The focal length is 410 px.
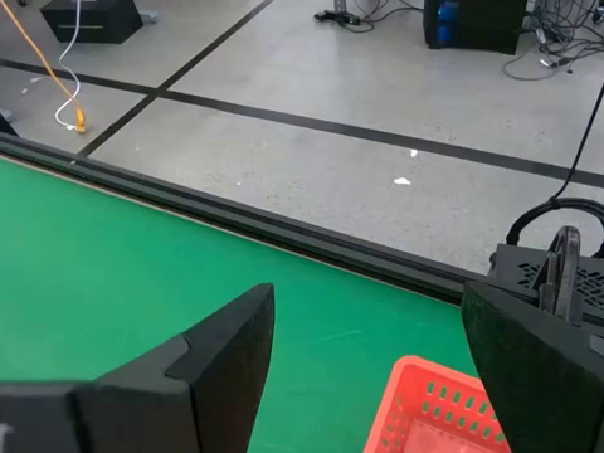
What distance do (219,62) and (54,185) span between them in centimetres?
214.8

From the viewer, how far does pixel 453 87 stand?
1.931 meters

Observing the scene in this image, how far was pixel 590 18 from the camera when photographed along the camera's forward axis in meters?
2.103

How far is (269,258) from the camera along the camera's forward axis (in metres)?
0.344

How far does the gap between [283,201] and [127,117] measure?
1.090 metres

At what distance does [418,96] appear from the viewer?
1.925m

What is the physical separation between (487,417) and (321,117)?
1816 mm

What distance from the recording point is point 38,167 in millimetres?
468

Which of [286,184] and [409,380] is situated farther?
[286,184]

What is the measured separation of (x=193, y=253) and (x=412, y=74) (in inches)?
78.02

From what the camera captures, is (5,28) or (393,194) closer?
(393,194)

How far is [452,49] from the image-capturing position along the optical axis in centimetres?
215.7

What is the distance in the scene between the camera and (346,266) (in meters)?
0.322

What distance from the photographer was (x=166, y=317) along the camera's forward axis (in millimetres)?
320

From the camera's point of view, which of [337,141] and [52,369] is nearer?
[52,369]

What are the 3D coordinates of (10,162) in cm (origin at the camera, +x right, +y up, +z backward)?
(-33.2, 7.3, -48.3)

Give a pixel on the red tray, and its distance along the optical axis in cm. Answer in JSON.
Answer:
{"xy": [439, 409], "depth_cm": 22.1}

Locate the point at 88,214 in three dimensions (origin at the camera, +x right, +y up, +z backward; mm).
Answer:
(-209, 12, -411)
